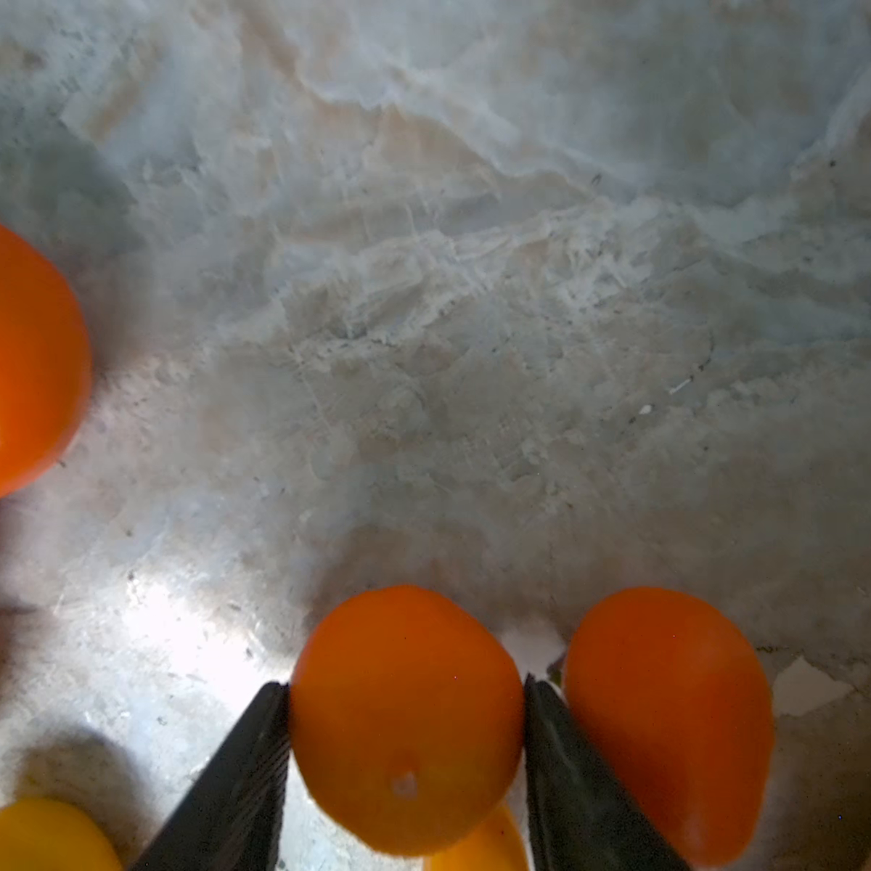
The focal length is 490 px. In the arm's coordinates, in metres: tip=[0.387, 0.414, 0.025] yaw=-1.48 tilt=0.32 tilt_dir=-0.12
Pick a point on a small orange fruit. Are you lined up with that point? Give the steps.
Small orange fruit: pixel (406, 724)
Where the gripper would land: (396, 708)
Error right in the image ~ 0.001 m
Error up in the image ~ 0.010 m (measured in the arm's xy plane; from this camera angle, the point appears below the landing spot)
Image right, in the arm's axes = (cos(yaw), sin(yaw)) = (cos(-1.48), sin(-1.48)) = (0.091, -0.996)
Image up, in the arm's axes = (-sin(yaw), cos(yaw)) = (0.996, 0.091)
Move = error right * image right + error up * image up = 0.001 * (0.091, -0.996) + 0.010 * (0.996, 0.091) = (0.010, 0.000) m
Target = tip + move = (0.387, 0.414) + (0.010, 0.000) = (0.397, 0.414) m
Distance to move = sqrt(0.010**2 + 0.000**2) = 0.010 m
Lined up (within 0.02 m)? 0.010 < 0.02, so yes
